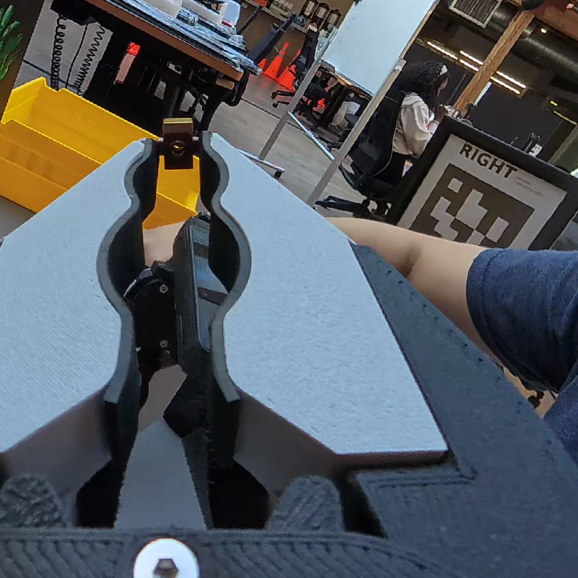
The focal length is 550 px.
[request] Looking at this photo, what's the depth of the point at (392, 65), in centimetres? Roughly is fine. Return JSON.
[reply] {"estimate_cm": 297}
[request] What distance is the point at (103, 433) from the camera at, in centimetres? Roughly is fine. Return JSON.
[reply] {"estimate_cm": 7}
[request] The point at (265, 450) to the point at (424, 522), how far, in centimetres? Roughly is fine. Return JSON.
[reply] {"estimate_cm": 2}
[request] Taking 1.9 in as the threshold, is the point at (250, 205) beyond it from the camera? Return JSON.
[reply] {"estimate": true}
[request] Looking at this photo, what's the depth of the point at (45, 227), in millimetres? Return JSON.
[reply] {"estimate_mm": 93}
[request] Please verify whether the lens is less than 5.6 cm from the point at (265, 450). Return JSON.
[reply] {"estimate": false}
